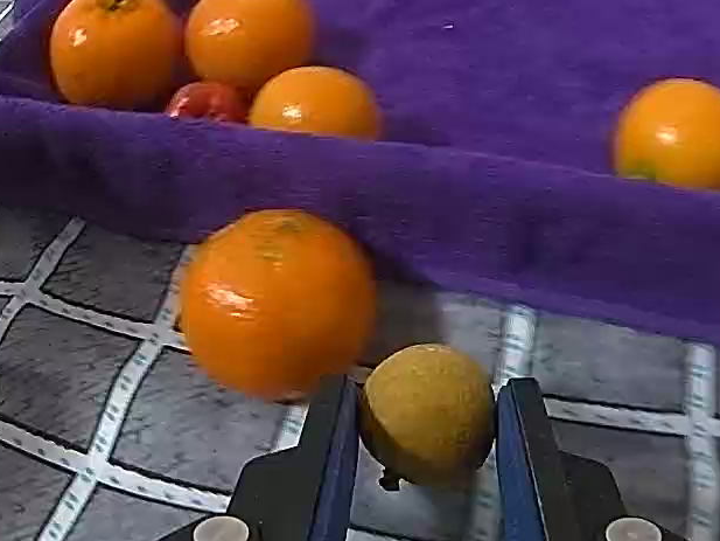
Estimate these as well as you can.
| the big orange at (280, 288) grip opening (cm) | 4.0 |
